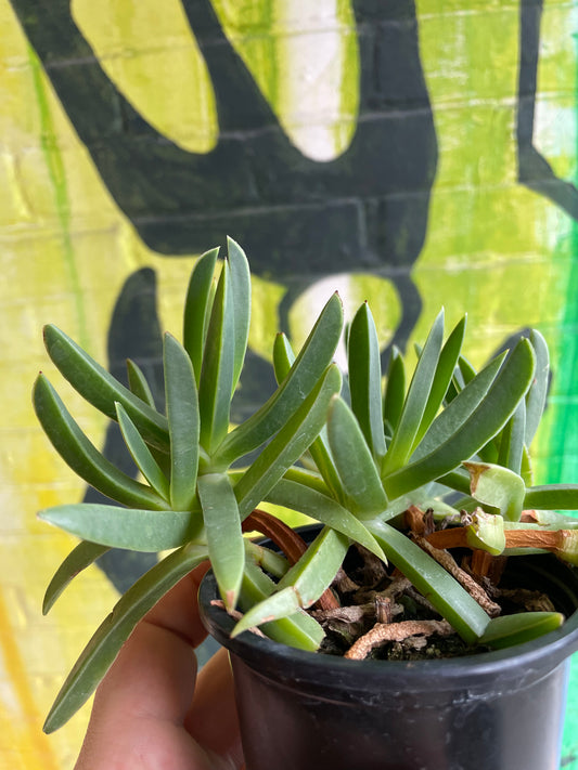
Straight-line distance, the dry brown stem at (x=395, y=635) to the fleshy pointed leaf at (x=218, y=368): 8.3 centimeters.
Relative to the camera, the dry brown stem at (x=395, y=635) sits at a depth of 21.8 centimeters.
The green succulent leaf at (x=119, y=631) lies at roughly 22.6 centimeters from the camera.
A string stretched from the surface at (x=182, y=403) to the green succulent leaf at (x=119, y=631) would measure 6.3 centimeters.
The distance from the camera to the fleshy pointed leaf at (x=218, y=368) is 23.3 centimeters.
